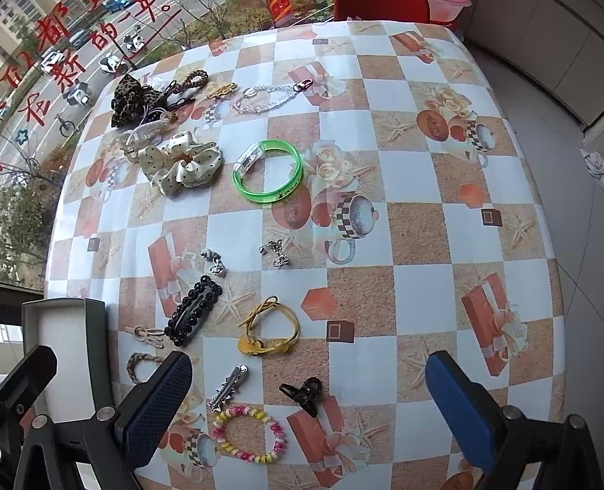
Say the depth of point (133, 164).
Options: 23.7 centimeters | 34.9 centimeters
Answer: 34.9 centimeters
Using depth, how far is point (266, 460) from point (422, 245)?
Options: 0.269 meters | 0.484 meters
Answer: 0.269 meters
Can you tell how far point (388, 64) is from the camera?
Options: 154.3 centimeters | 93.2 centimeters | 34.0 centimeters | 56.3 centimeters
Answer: 34.0 centimeters
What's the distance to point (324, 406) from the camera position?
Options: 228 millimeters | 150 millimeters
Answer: 228 millimeters
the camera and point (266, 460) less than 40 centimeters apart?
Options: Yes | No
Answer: Yes
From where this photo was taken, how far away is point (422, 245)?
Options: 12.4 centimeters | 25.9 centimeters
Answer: 25.9 centimeters
